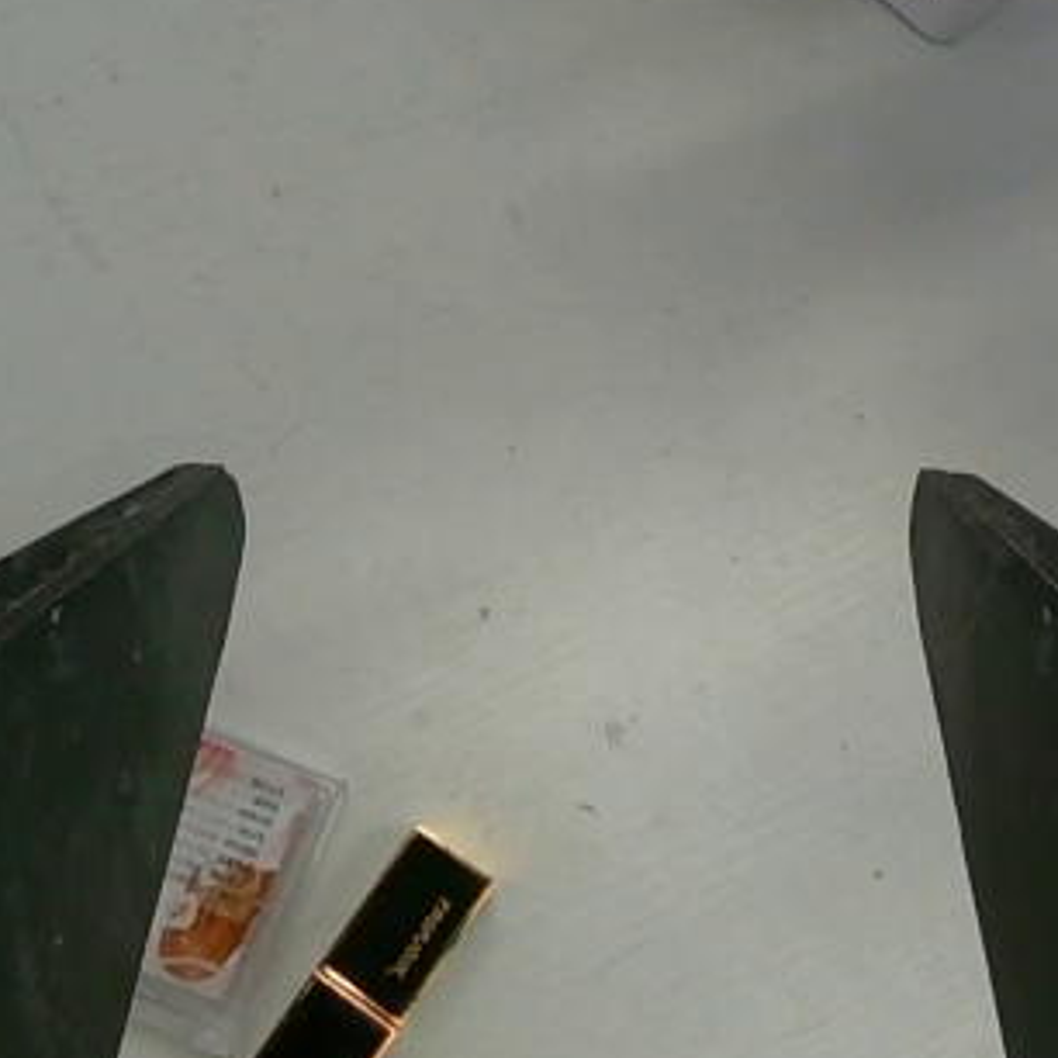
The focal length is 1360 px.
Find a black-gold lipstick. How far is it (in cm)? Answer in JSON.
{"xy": [333, 1035], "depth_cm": 28.9}
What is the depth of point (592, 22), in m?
0.437
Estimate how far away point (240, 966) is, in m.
0.300
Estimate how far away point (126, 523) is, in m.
0.124
